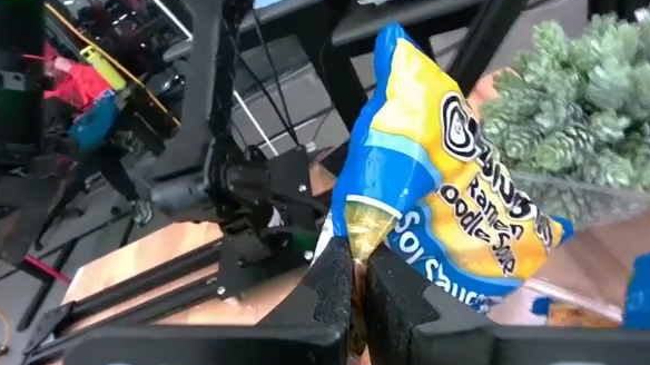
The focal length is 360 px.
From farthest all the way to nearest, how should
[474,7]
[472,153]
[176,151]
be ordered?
[474,7], [176,151], [472,153]

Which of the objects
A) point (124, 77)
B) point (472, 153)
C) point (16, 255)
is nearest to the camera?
point (472, 153)

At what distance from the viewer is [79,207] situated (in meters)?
2.937

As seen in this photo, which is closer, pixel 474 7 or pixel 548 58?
pixel 548 58

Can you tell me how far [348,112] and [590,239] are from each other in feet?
1.790

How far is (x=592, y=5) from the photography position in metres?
0.269

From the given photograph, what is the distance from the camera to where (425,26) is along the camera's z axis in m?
0.591

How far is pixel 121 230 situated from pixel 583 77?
2618 millimetres

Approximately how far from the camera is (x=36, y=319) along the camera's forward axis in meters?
2.064

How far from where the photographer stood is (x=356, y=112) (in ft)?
2.520

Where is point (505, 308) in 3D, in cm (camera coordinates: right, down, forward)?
(13.5, 9.4, 26.8)

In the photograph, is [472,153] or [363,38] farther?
[363,38]

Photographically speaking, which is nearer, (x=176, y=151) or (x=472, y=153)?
(x=472, y=153)

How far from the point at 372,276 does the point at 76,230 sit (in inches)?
123.87

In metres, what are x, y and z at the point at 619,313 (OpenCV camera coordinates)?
(0.189, 0.084, 0.231)

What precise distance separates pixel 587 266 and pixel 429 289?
10.64 inches

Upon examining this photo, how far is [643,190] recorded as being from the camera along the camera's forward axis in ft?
0.653

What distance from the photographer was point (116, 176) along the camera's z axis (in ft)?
7.179

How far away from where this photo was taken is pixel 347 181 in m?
0.103

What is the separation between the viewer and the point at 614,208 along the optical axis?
0.735ft

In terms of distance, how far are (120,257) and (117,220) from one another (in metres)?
2.214

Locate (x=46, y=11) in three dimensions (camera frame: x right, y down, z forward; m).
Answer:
(-0.173, -0.106, 0.220)

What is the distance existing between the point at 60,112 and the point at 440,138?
2149 millimetres
